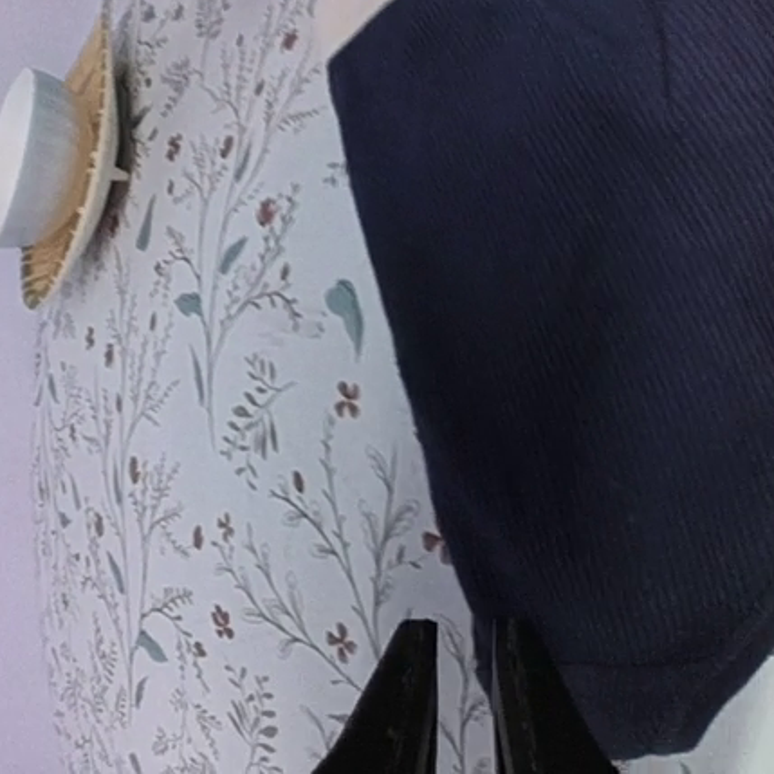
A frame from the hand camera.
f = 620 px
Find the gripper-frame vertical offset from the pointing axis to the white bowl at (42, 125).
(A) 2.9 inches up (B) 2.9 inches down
A
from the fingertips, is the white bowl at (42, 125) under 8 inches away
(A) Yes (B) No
B
